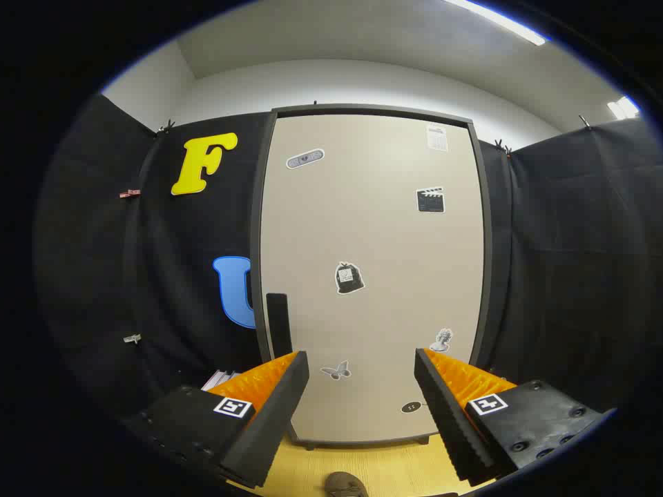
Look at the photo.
Prompt: depth of pixel column 391, row 417
Response: About 29.6 cm.

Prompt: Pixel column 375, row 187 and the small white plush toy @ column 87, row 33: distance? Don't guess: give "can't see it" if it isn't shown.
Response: can't see it

Prompt: distance between pixel column 320, row 202 and the tall beige shoe cabinet door @ column 371, row 277? Don't guess: give "can't see it" if it isn't shown.
Response: About 13.4 cm.

Prompt: What is the distance between the camera and pixel column 338, row 159?
Response: About 29.9 cm.

Prompt: Locate a dark vertical handle and estimate the distance from the camera (centimetres). Don't guess: give "can't see it" if it isn't shown.
Response: column 279, row 323, 30.1 cm

